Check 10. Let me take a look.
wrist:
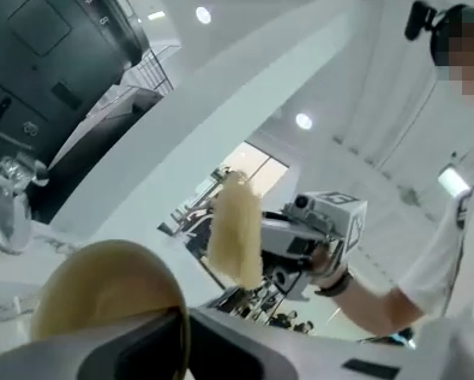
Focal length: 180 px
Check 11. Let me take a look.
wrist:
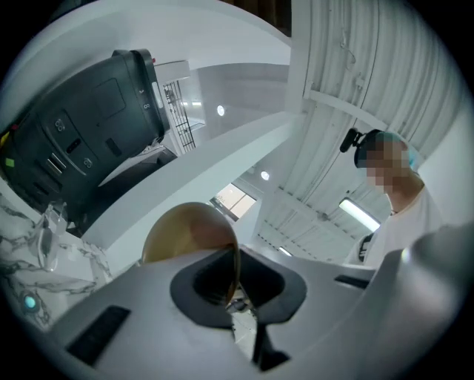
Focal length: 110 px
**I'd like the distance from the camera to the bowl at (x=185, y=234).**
Approximately 13.1 centimetres

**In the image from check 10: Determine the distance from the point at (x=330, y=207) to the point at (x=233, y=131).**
Approximately 43.9 centimetres

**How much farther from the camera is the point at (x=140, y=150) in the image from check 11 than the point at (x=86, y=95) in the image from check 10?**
8.6 centimetres

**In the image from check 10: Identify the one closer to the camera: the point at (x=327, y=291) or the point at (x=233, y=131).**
The point at (x=327, y=291)

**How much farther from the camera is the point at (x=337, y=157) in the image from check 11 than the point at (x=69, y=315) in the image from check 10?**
108.9 centimetres

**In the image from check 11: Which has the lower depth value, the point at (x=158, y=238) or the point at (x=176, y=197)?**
The point at (x=158, y=238)

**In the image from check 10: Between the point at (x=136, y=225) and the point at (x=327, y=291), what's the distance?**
Approximately 49.3 centimetres

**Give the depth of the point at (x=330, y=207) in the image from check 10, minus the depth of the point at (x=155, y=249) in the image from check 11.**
10.9 centimetres

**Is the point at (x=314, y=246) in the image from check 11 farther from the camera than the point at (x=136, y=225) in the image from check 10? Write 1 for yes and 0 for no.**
1

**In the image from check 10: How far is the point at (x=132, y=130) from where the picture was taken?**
Approximately 53.0 centimetres

